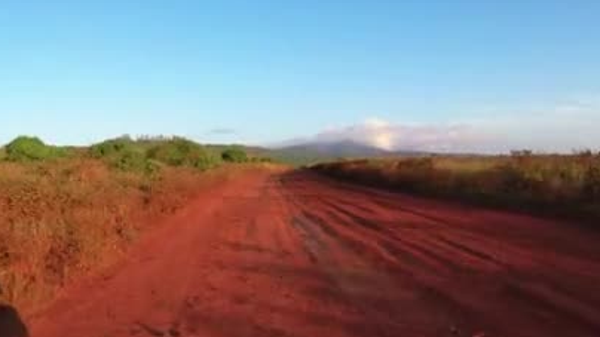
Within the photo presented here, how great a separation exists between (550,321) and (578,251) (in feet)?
14.7

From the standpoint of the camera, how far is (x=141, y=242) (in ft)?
37.8

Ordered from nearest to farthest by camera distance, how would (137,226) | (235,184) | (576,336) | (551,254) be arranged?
1. (576,336)
2. (551,254)
3. (137,226)
4. (235,184)

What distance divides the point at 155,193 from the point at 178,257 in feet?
27.0

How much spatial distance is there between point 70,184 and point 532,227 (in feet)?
33.9

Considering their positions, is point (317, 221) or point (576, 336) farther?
point (317, 221)

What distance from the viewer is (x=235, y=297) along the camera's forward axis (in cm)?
701

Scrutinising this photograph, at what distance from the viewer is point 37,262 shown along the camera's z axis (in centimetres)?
760

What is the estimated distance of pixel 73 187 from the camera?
12.8 m

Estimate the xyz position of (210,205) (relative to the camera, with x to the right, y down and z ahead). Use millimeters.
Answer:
(-3047, 1260, 19814)

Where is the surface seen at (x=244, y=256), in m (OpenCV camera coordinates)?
(-0.94, 1.48, 9.90)

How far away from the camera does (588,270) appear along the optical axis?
8.43 metres

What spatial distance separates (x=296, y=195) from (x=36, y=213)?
56.0 ft

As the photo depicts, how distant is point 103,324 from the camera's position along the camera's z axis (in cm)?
596

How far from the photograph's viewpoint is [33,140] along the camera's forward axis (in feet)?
144

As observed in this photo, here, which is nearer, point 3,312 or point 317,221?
point 3,312

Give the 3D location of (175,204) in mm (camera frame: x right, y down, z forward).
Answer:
(-3932, 1130, 18452)

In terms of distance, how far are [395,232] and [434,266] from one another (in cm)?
386

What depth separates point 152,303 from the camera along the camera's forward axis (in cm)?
681

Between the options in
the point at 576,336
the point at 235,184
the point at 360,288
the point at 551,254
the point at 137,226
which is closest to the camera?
the point at 576,336

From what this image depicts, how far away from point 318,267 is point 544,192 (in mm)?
11982

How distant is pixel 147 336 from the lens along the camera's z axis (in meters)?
5.55

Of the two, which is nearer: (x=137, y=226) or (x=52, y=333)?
(x=52, y=333)
